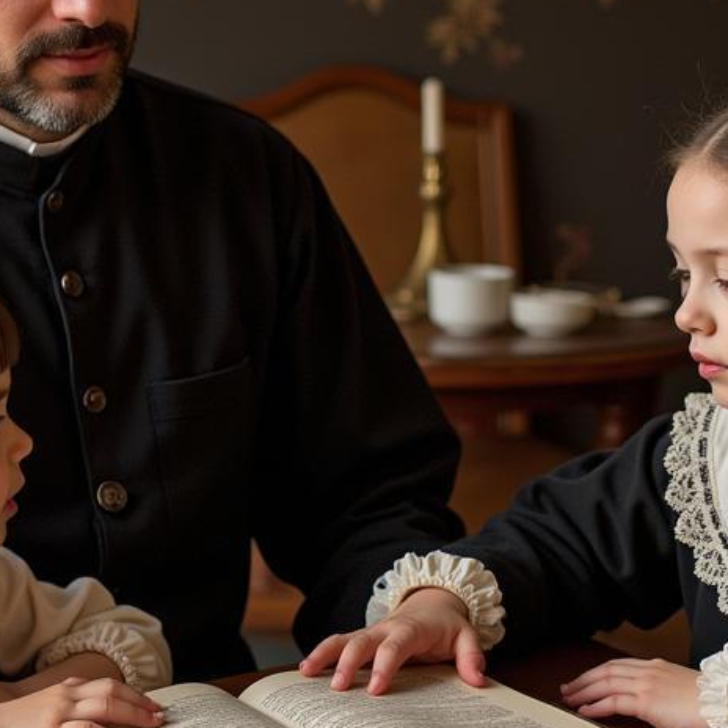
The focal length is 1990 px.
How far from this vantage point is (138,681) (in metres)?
1.63

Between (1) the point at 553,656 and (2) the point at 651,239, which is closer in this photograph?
(1) the point at 553,656

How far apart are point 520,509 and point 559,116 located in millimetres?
2554

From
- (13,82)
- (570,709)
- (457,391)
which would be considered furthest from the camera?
(457,391)

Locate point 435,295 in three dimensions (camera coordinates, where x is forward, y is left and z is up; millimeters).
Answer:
(3562, -128, 122)

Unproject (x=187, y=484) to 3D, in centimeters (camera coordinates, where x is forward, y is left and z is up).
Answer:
(192, 17, -11)

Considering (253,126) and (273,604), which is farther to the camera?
(273,604)

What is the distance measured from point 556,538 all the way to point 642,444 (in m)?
0.11

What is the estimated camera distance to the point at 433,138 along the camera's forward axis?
12.3ft

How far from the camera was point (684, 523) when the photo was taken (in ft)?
5.48

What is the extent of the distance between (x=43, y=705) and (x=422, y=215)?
2.84m

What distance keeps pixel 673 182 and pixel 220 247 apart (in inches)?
22.0

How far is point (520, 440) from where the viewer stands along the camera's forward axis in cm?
395

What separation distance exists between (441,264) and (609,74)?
29.6 inches

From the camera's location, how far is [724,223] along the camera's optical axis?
1562 mm

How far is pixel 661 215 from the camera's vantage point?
4.36 metres

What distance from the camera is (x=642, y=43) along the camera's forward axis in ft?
14.1

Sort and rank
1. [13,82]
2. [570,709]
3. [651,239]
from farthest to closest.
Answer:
[651,239], [13,82], [570,709]

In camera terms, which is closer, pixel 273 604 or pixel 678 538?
pixel 678 538

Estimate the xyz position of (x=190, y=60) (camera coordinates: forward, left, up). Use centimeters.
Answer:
(397, 35, 61)

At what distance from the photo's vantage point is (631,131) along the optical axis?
4319 mm

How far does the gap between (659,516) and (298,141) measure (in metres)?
2.34

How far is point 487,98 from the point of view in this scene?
4.20 m
